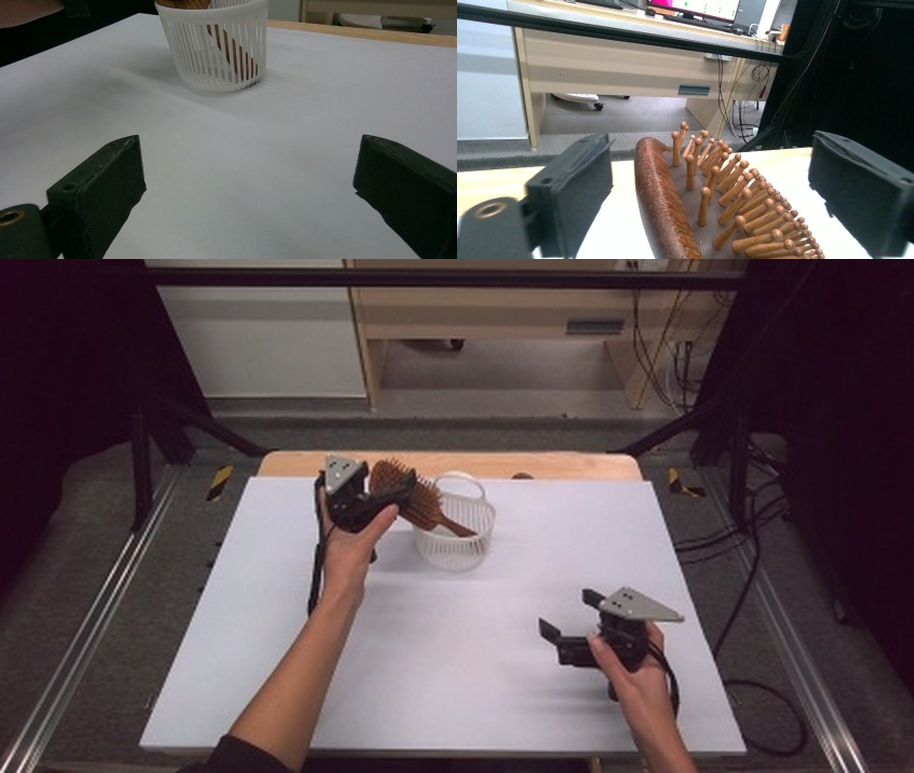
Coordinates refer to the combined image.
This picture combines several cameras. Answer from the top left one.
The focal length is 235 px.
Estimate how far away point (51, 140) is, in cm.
25.3
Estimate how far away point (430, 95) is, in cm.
23.1
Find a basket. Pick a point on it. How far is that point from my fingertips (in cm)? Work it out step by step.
Where the fingertips would meet: pixel (246, 143), depth ≈ 11.2 cm
Basket: pixel (216, 45), depth ≈ 23.8 cm
Forward = object depth − fingertip depth = 23.8 − 11.2 = 12.6 cm
Right of the fingertips ≈ -2.1 cm
Down from the fingertips ≈ -9.1 cm
Distance = √(forward² + right² + down²) = √(12.6² + (-2.1)² + (-9.1)²) = 15.7 cm
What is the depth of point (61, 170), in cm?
21.7
